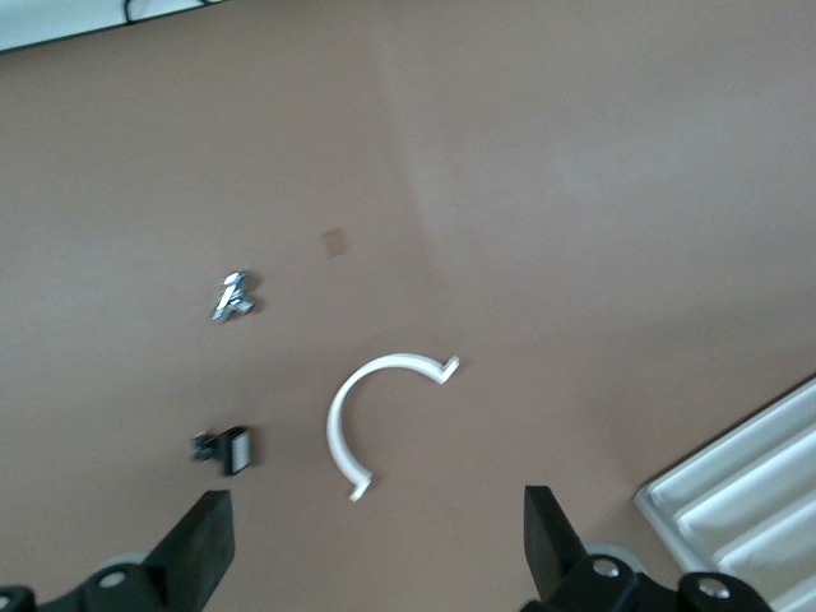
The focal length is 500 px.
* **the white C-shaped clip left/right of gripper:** right
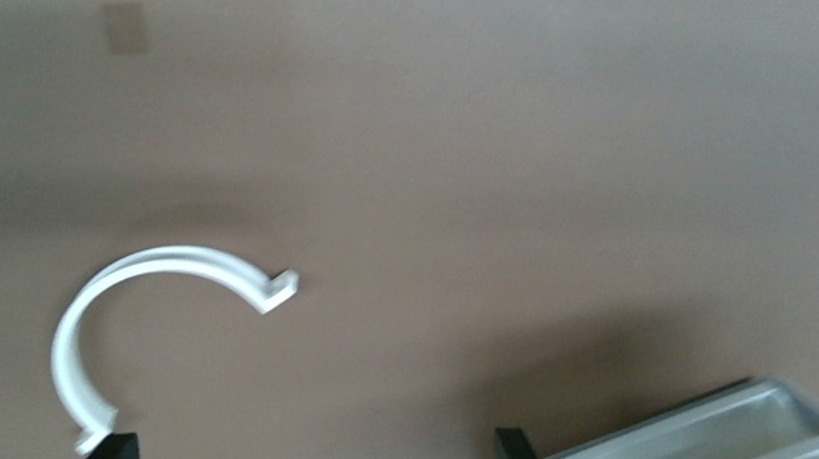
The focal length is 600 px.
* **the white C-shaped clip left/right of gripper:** left
